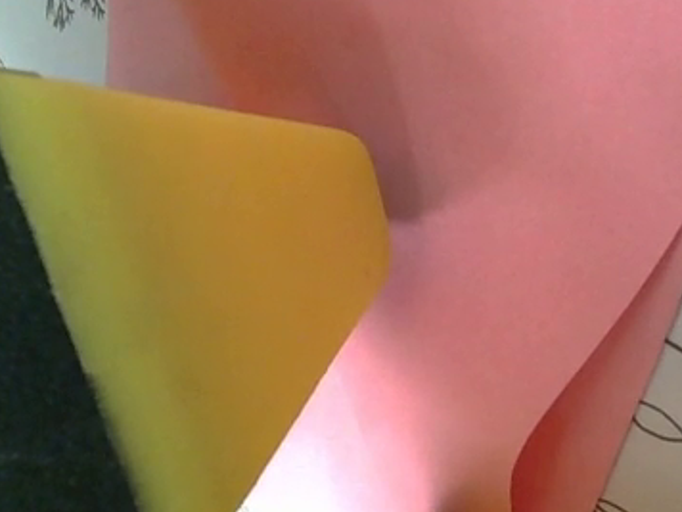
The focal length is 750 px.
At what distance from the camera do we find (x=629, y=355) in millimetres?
70

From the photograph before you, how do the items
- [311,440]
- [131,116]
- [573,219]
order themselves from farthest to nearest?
1. [311,440]
2. [573,219]
3. [131,116]

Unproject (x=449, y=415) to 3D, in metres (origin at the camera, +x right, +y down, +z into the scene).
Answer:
(0.013, 0.019, 0.088)

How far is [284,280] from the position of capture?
6.5cm

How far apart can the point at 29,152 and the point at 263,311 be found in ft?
0.071

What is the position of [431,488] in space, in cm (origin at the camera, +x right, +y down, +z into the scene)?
(1.1, 2.9, 9.2)

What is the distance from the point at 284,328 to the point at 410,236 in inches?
1.09

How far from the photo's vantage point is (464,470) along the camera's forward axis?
3.45 inches

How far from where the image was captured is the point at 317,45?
9.1 centimetres

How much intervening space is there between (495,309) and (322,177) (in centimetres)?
2.5

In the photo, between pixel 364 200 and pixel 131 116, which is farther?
pixel 364 200

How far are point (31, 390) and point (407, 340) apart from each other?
0.162 feet

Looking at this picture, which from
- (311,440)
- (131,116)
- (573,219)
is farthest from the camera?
(311,440)

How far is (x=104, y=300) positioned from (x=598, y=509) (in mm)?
55

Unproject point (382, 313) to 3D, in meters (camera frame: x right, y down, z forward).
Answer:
(0.005, 0.007, 0.092)

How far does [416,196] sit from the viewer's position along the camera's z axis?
85 millimetres

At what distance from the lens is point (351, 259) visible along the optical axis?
0.242ft

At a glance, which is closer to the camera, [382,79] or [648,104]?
[648,104]

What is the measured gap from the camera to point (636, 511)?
0.073 meters

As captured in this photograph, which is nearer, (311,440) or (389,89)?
(389,89)

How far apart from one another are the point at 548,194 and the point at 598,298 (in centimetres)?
1.1

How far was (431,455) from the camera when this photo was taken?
0.298ft

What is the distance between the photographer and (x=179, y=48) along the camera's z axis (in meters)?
0.110
